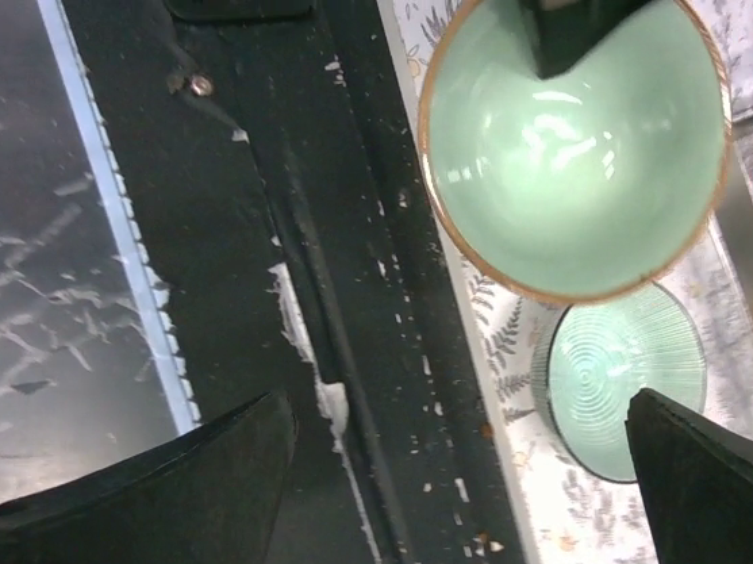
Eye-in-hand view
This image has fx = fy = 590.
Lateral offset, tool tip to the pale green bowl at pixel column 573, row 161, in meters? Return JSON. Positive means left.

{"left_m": -0.048}

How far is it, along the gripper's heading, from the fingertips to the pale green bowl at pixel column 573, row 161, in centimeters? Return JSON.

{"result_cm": 13.3}

